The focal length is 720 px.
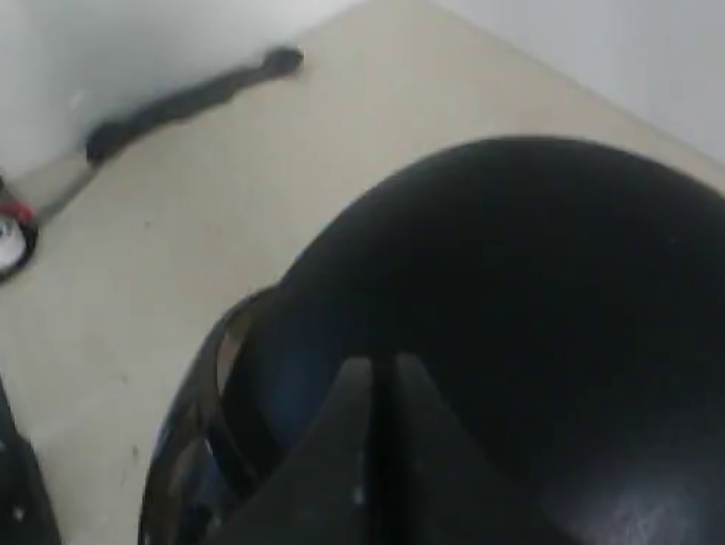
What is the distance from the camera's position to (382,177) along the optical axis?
817mm

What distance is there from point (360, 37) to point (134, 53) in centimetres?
30.6

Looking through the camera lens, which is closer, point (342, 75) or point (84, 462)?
point (84, 462)

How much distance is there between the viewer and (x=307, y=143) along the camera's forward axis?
88.3 cm

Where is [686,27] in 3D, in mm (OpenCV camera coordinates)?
(300, -227, 650)

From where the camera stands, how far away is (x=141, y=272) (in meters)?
0.796

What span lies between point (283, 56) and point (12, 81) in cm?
33.8

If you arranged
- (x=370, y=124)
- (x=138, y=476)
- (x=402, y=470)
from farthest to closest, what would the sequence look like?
1. (x=370, y=124)
2. (x=138, y=476)
3. (x=402, y=470)

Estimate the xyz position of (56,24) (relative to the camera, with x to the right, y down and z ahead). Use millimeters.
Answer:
(-356, -289, 841)

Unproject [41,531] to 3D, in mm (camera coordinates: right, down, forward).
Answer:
(-252, 202, 603)

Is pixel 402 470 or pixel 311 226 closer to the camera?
pixel 402 470

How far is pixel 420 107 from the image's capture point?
0.881 m

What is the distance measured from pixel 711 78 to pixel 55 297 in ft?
2.301

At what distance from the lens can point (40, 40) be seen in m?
0.842

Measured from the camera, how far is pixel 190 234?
0.818 meters

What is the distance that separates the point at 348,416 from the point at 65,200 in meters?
0.887

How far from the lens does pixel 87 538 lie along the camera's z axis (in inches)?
24.21

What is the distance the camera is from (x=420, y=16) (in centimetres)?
101.1

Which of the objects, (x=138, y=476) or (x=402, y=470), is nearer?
(x=402, y=470)

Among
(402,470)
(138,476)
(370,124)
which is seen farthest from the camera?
(370,124)

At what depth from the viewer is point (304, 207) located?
0.810m

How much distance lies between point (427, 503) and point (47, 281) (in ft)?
2.677

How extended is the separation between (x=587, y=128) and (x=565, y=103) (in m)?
0.052
